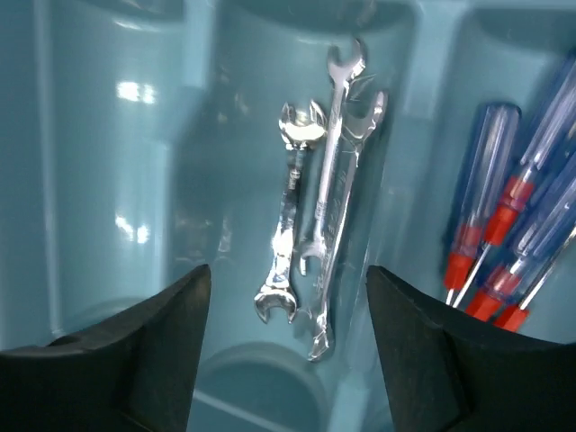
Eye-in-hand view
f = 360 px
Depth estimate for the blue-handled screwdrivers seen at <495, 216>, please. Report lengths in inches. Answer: It's about 7.6 in away.
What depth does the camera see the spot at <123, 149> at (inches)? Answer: 10.9 in or so.
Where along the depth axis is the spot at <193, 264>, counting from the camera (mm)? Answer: Depth: 221 mm.
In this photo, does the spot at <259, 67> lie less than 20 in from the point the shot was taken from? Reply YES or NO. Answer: YES.
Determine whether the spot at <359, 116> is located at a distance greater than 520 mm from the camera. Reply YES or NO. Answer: NO.
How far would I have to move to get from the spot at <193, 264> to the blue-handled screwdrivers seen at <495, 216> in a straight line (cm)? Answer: Roughly 17.8 cm in a straight line.
